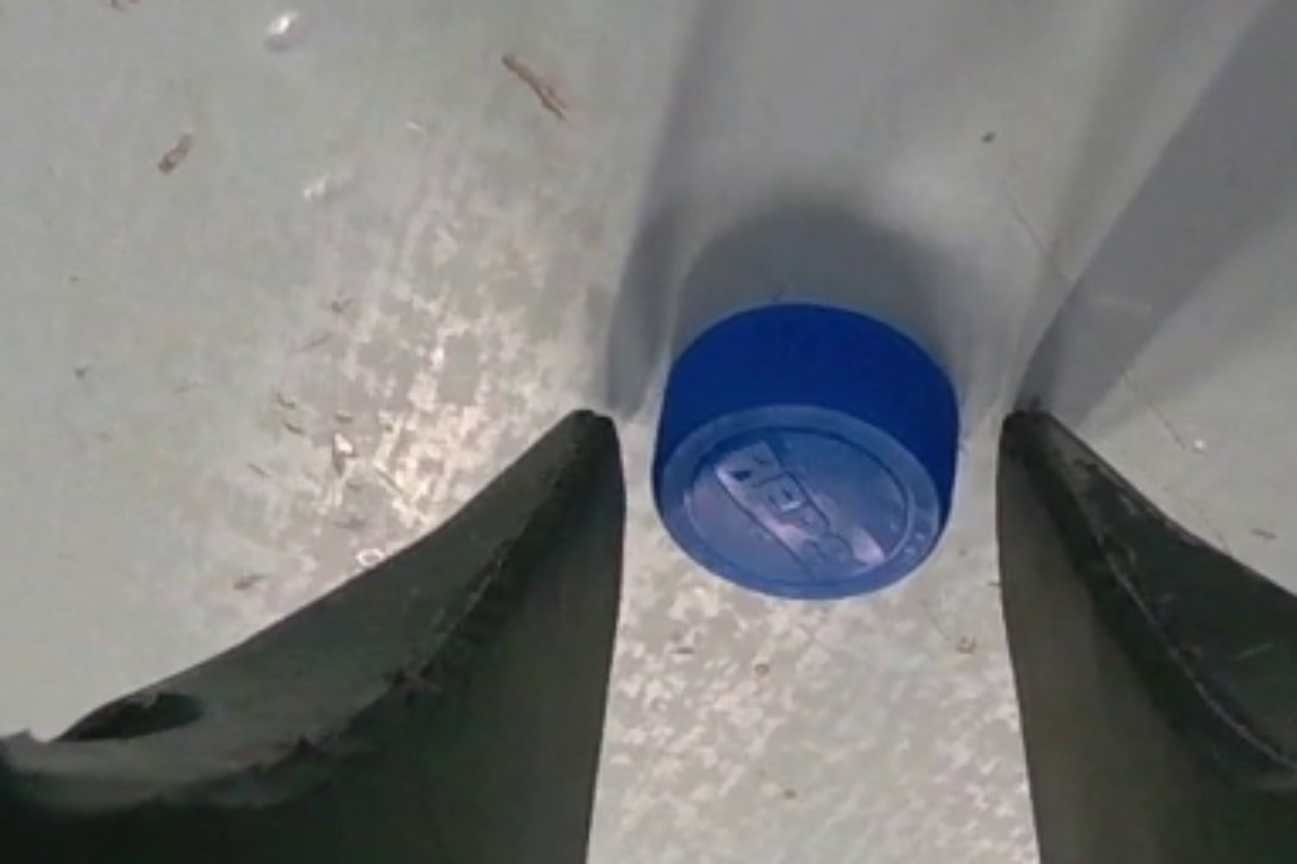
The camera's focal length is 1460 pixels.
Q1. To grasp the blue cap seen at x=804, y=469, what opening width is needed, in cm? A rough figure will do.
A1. around 3 centimeters

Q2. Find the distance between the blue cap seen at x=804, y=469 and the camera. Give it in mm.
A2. around 137 millimeters

